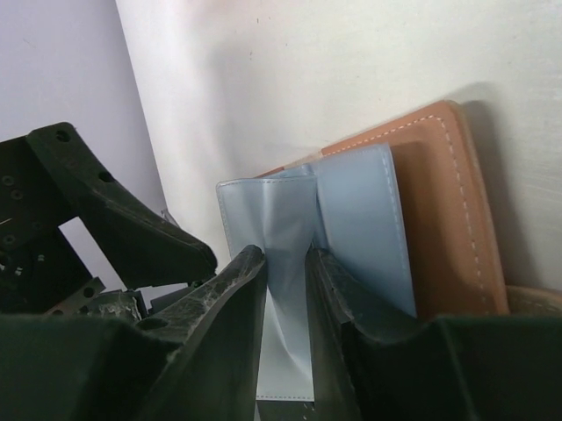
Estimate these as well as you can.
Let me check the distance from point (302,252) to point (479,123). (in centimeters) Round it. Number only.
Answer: 8
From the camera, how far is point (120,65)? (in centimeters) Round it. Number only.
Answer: 59
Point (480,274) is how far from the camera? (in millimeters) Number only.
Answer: 78
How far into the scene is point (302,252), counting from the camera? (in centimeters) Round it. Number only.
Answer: 14
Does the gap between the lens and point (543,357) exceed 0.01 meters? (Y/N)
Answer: Y
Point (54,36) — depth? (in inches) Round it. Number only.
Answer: 22
